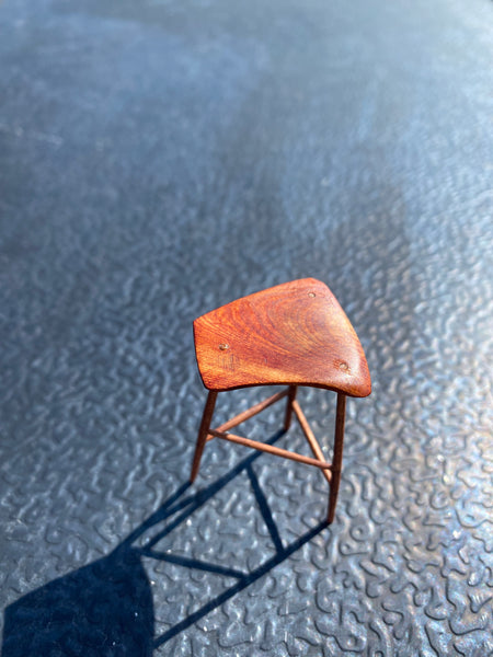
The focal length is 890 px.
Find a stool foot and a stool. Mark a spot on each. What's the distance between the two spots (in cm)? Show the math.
Stool foot: pixel (336, 456), depth ≈ 19.9 cm
Stool: pixel (282, 357), depth ≈ 18.5 cm
Gap in the image plane ≈ 2.6 cm
Depth gap = 19.9 - 18.5 = 1.4 cm
Total distance = √(gap in the image plane² + depth gap²) = √(2.6² + 1.4²) = 3.0 cm
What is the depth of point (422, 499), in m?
0.217
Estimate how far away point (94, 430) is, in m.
0.234
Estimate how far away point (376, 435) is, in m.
0.232
